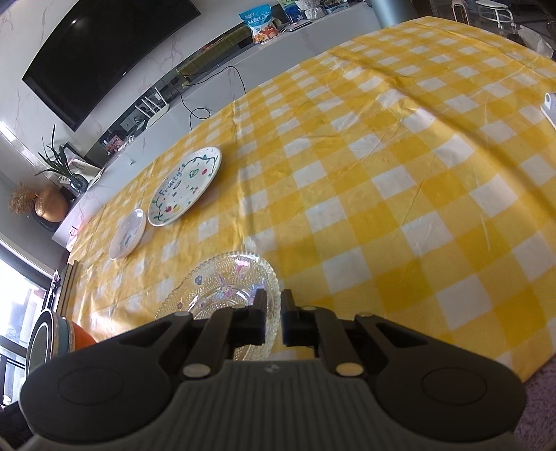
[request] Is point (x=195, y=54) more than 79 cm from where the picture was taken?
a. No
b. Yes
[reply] b
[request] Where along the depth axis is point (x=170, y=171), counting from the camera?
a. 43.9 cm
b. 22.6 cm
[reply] a
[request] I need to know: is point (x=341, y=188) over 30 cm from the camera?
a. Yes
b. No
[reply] b
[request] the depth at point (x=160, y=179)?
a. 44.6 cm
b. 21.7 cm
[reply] a
